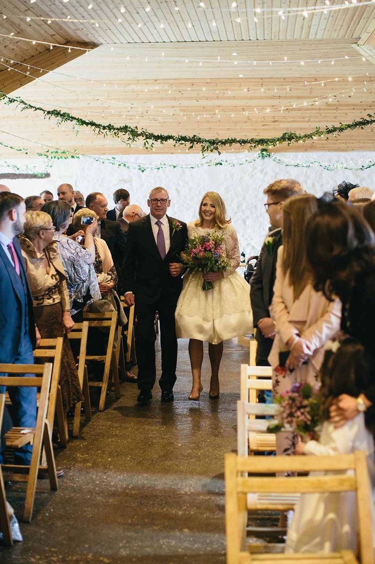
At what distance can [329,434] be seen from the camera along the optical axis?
232cm

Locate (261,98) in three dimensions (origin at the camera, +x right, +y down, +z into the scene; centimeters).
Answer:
(152, -379, 1394)

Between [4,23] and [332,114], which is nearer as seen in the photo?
[4,23]

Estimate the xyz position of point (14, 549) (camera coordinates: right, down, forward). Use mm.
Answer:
(-839, 1299, 3279)

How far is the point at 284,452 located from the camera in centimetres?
330

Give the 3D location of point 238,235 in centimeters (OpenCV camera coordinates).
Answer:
(123, -112, 1628)

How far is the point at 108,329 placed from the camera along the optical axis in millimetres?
6105

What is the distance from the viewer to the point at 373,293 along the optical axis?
2.30 m

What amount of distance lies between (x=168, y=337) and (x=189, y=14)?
639 centimetres

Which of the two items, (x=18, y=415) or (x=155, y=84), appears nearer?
(x=18, y=415)

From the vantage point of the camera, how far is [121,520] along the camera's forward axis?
3.67 metres

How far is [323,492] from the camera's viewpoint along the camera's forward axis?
6.54 ft

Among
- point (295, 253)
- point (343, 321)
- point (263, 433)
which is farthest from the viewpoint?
point (263, 433)

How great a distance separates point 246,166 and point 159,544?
13.5 metres

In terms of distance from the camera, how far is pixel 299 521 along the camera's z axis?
2.28 metres

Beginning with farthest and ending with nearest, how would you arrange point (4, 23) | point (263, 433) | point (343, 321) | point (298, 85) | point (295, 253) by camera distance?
point (298, 85)
point (4, 23)
point (263, 433)
point (295, 253)
point (343, 321)

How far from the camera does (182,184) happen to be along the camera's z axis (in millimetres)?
16375

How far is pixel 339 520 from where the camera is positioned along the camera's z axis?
219 centimetres

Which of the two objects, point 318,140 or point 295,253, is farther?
point 318,140

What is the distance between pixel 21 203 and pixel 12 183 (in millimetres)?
12663

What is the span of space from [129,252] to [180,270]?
529 millimetres

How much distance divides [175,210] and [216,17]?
250 inches

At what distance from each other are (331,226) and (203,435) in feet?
10.2
